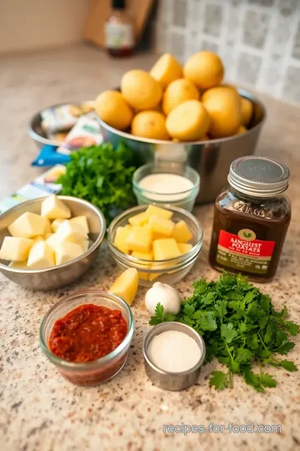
the glass bowl of diced potato at column 156, row 242_width = 10.4 cm.
approx. length of the glass jar at column 251, row 218 = 12.5 cm.
depth reading for the glass bowl of red chipotle sauce at column 87, row 336 = 57.9 cm.
